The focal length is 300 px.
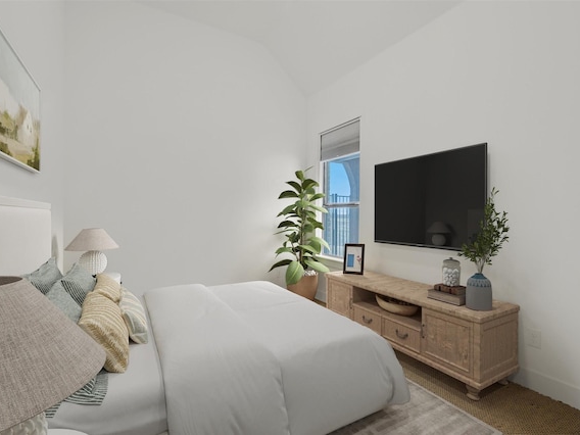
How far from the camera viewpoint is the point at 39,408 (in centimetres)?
37

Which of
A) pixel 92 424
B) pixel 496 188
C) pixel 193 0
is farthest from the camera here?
pixel 193 0

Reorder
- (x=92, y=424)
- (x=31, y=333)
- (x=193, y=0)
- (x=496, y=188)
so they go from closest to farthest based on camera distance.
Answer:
1. (x=31, y=333)
2. (x=92, y=424)
3. (x=496, y=188)
4. (x=193, y=0)

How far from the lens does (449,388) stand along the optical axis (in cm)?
210

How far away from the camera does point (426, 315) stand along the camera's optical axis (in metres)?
2.23

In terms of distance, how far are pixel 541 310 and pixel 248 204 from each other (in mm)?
3080

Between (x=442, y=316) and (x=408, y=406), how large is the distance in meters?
0.63

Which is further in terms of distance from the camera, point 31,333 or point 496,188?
point 496,188

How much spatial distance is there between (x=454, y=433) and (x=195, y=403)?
1.40m

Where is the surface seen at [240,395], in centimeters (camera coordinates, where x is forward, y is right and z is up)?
(125, -21, -74)

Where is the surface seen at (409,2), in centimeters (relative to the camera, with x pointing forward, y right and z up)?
(274, 106, 191)

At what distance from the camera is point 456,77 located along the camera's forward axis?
2577mm

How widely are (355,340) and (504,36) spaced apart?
241 cm

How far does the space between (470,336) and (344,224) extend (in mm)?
2216

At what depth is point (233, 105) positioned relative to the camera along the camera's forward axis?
392 cm

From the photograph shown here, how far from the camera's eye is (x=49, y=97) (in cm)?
235

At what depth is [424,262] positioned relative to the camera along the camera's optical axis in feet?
9.23

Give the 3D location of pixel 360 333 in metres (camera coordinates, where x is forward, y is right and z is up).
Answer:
(1.68, 0.39, -0.63)

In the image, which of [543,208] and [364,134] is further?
[364,134]

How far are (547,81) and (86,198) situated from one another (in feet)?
13.2

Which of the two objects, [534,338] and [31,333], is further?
[534,338]

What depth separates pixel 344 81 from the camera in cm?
381

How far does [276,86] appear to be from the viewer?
4276mm
